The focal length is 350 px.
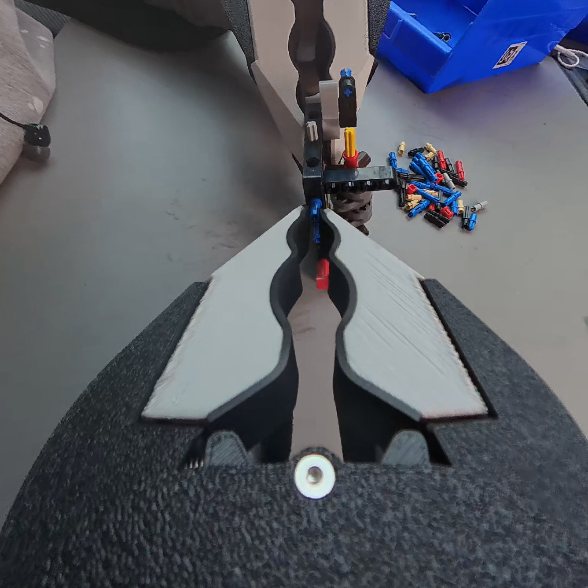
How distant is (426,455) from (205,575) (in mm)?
35

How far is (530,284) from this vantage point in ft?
0.81

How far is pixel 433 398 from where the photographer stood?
2.68 inches

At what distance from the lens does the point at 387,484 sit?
0.177 ft

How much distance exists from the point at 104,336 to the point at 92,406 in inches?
4.77

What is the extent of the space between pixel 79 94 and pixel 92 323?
175mm

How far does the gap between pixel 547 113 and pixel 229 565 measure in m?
0.52

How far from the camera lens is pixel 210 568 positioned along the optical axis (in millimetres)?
49

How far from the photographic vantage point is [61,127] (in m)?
0.23

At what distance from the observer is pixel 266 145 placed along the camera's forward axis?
25.9 cm

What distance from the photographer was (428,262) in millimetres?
239

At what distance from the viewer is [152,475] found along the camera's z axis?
2.41 inches

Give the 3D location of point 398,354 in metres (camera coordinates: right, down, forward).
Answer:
(0.023, 0.012, 0.076)

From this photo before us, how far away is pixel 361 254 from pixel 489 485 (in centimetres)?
6.5

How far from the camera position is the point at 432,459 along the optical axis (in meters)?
0.06

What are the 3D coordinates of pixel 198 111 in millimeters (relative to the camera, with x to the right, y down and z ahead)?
(-72, -142, 261)

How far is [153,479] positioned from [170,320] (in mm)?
36

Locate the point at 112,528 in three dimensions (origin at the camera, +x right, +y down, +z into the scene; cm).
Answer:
(-2.3, 3.0, 5.3)
